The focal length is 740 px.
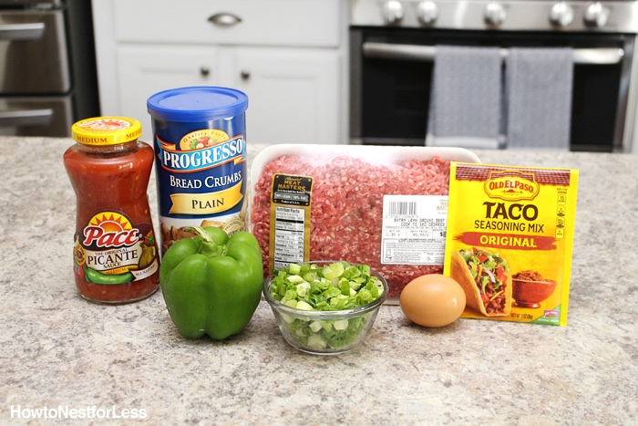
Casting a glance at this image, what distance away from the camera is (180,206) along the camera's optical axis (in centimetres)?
101

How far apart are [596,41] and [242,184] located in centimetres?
187

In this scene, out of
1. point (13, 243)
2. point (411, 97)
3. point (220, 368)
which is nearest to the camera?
point (220, 368)

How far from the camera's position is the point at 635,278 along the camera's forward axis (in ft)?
3.62

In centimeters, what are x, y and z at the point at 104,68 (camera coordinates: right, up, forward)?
(-80, 54, 276)

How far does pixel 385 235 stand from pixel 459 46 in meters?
1.66

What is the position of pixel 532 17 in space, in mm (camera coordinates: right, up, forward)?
(717, 654, 2479)

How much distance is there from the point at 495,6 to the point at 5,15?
1696mm

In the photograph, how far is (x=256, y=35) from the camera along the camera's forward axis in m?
2.62

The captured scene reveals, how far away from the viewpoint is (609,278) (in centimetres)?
111

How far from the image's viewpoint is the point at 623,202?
1.36 m

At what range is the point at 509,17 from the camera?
2.48 metres

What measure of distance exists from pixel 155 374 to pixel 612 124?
211 centimetres

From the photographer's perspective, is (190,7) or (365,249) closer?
(365,249)

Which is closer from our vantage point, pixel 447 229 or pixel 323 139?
pixel 447 229

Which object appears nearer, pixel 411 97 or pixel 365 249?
pixel 365 249

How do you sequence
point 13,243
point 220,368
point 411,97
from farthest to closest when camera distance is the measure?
point 411,97 > point 13,243 > point 220,368

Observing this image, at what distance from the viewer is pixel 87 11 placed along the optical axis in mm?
2820

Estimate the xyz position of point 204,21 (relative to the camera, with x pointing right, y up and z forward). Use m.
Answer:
(-0.41, 0.68, 2.63)

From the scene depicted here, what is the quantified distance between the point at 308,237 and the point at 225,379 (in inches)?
9.8

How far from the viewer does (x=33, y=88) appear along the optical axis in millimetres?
2730

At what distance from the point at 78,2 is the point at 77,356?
7.06 feet

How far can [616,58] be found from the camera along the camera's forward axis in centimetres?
245
